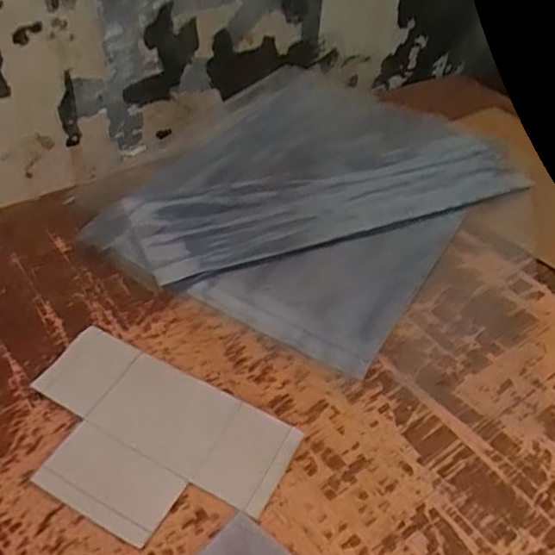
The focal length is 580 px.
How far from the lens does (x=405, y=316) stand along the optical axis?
0.449 metres

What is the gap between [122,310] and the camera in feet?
1.426

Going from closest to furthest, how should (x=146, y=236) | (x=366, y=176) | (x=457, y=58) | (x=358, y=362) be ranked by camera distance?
(x=358, y=362) → (x=146, y=236) → (x=366, y=176) → (x=457, y=58)

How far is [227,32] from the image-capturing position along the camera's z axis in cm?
95.2

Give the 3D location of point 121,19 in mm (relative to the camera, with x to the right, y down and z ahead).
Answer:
(-226, -372, 834)

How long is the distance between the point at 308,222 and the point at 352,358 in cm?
14.5

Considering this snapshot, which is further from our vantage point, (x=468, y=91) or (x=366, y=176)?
(x=468, y=91)

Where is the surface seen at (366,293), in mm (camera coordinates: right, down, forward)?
(72, 13, 463)

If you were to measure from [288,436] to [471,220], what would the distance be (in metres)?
0.298

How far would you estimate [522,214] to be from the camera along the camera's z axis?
1.820ft

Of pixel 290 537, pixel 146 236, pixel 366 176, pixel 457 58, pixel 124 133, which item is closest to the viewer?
pixel 290 537

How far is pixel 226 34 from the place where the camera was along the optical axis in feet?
3.130

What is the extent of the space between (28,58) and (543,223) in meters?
0.693

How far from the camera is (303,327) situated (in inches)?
17.00

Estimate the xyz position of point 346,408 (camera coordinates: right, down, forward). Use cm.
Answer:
(4.6, 8.7, 38.4)

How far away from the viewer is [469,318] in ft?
1.507

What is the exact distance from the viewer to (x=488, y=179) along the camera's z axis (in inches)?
22.56

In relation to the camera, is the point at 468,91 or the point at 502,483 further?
the point at 468,91

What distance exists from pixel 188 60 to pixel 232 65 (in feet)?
0.290

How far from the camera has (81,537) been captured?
31.3 cm

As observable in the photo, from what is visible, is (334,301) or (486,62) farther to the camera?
(486,62)

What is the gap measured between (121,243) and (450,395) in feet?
0.934

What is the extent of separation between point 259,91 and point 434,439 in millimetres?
457
